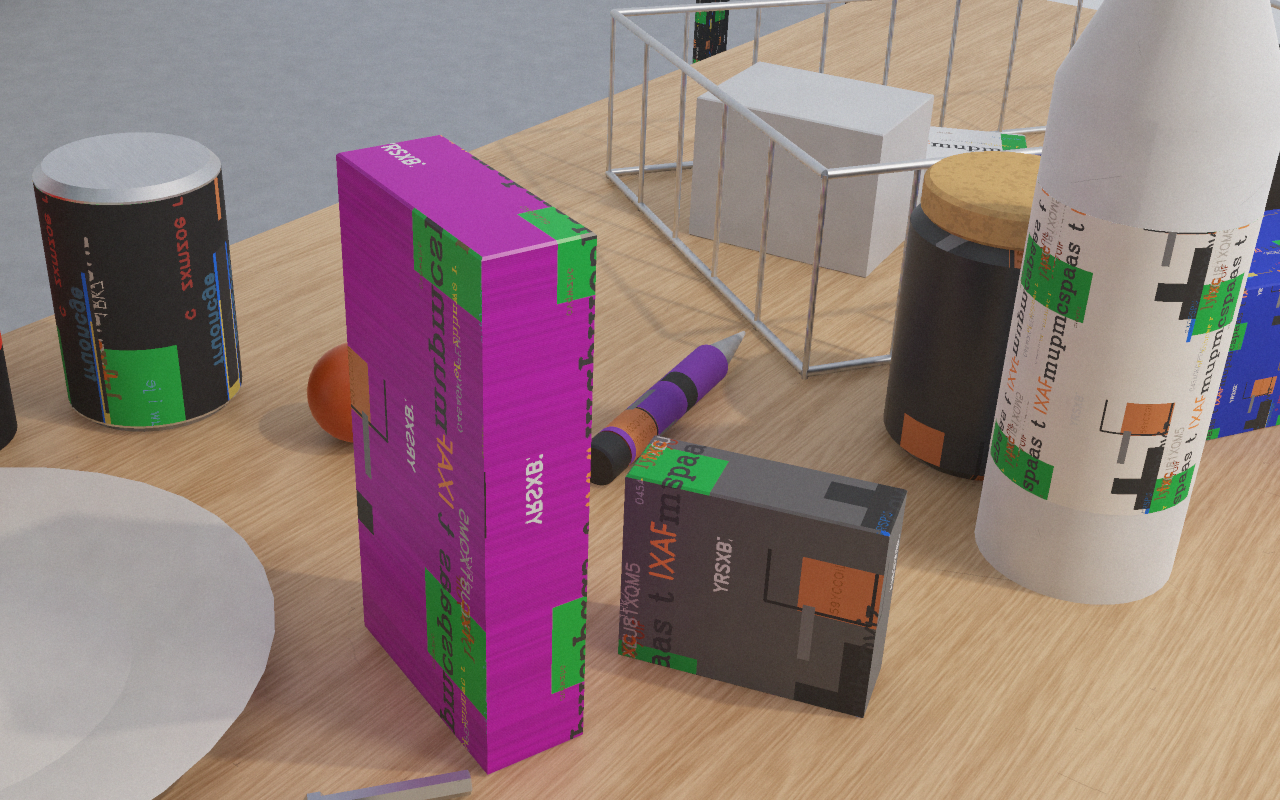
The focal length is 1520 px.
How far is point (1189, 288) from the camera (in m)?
0.505
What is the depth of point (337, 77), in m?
4.073
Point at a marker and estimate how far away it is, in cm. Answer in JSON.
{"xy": [659, 408], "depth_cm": 65.1}
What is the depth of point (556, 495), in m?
0.441
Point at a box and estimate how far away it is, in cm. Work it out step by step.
Position in the image: (758, 572)
Edges: (622, 546), (889, 604)
Size in the image = √((889 - 622)² + (604 - 546)²) = 273 px
Physical size ≈ 8.9 cm
Depth = focal length × physical size / size in the image = 1520 × 8.9 / 273 = 49.6 cm
